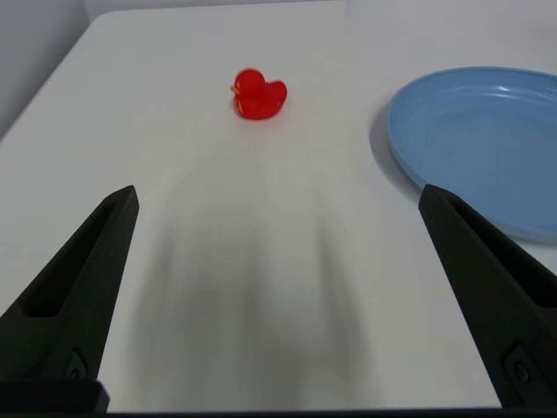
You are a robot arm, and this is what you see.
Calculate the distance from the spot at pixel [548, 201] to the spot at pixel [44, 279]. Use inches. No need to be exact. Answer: Around 13 inches
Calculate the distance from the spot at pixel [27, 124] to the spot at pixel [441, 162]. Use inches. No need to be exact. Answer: Around 15 inches
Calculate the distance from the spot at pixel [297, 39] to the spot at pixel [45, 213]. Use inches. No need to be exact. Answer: Around 14 inches
